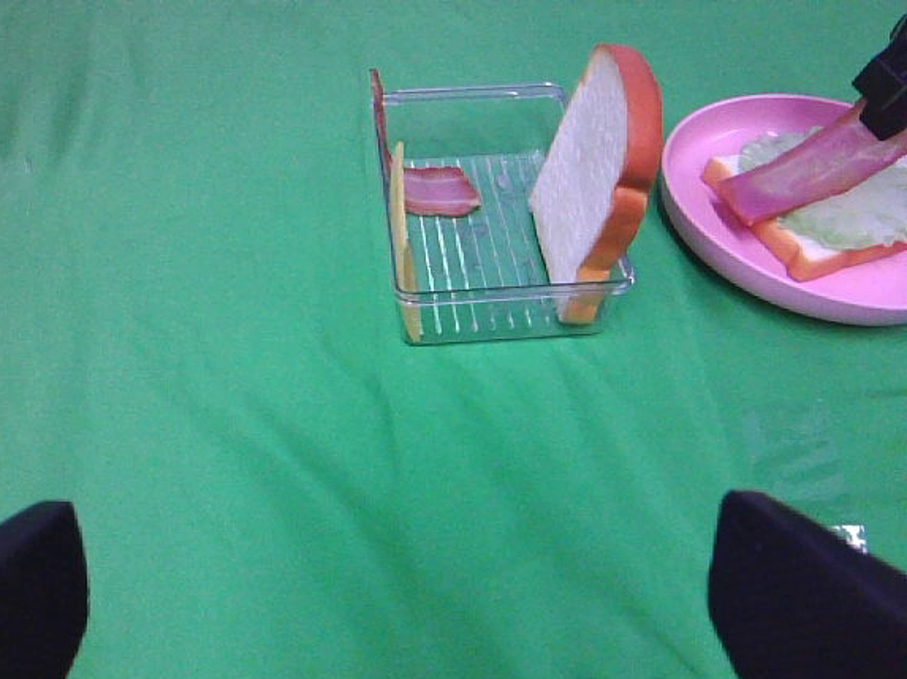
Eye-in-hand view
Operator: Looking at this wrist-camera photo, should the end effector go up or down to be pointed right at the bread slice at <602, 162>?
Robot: up
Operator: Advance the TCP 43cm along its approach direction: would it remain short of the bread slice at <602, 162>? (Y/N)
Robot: N
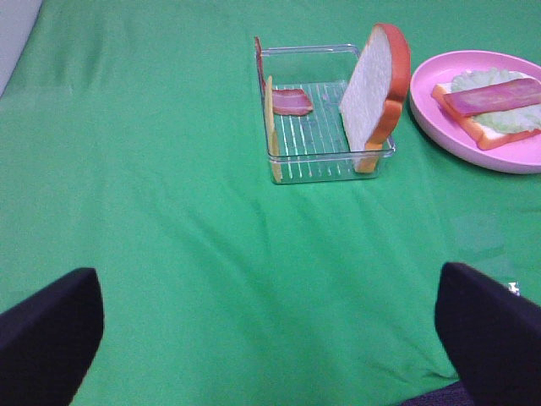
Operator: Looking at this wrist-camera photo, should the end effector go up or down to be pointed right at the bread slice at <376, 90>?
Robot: up
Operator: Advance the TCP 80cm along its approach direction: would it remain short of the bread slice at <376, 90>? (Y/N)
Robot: N
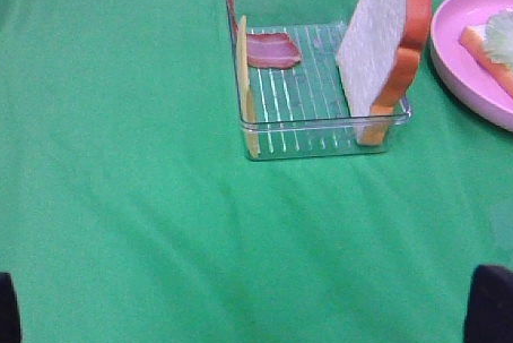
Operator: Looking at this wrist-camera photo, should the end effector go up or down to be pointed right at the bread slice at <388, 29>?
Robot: up
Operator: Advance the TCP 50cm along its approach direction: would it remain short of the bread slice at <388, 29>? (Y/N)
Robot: N
